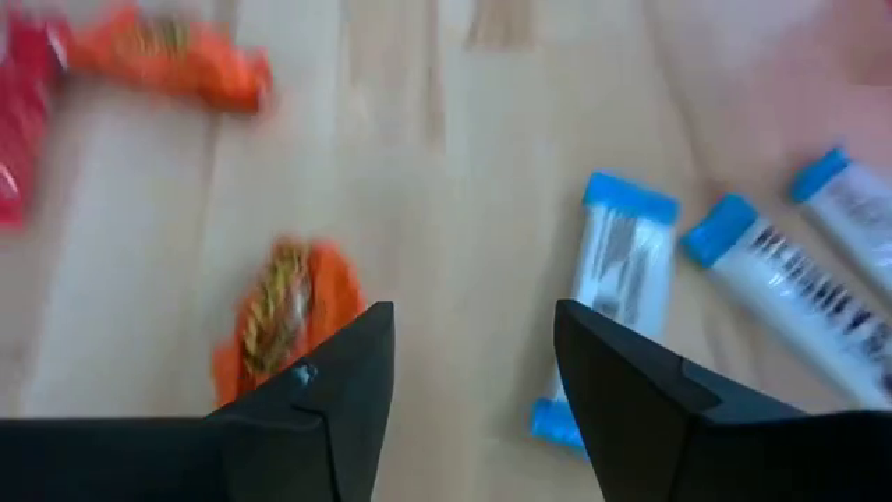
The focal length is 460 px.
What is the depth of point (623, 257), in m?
0.156
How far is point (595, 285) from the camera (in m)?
0.152
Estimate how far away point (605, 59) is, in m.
0.197
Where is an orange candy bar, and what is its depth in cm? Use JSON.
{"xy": [162, 53], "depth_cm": 16.2}
